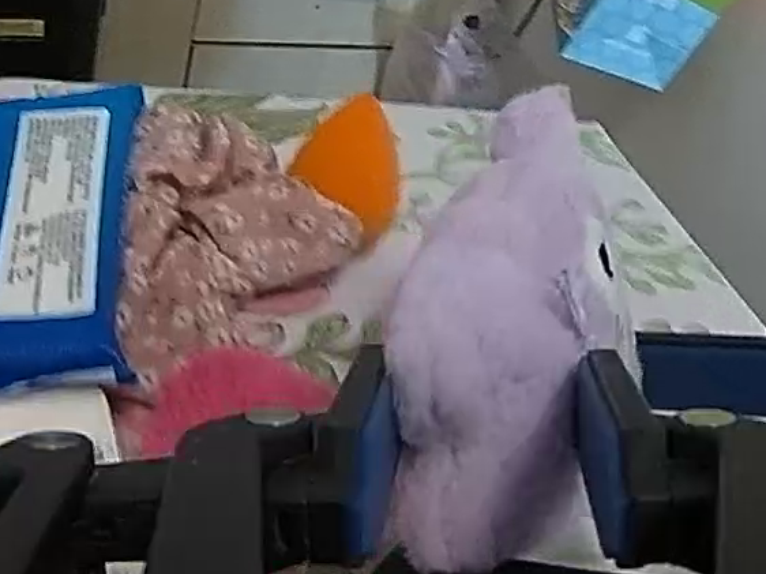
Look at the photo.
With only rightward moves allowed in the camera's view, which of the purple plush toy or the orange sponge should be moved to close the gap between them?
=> The orange sponge.
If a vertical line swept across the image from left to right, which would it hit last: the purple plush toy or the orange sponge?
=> The purple plush toy.
